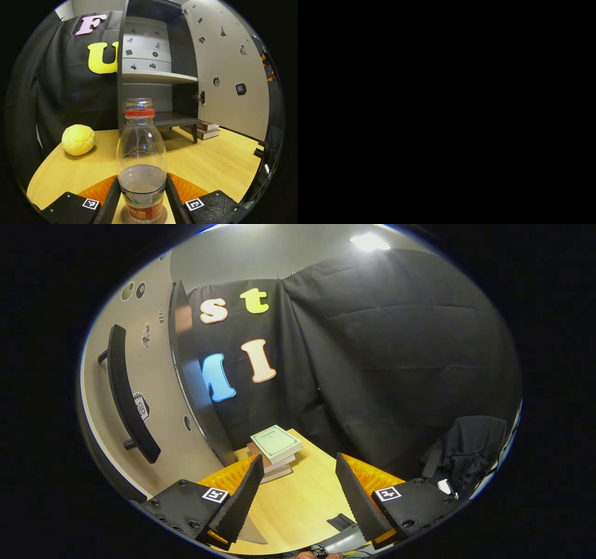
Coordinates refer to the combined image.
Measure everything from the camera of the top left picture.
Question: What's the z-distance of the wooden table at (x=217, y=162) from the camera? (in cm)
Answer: 38.2 cm

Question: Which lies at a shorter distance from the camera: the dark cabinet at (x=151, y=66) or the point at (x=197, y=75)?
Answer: the point at (x=197, y=75)

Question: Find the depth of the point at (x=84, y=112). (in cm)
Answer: 76.3 cm

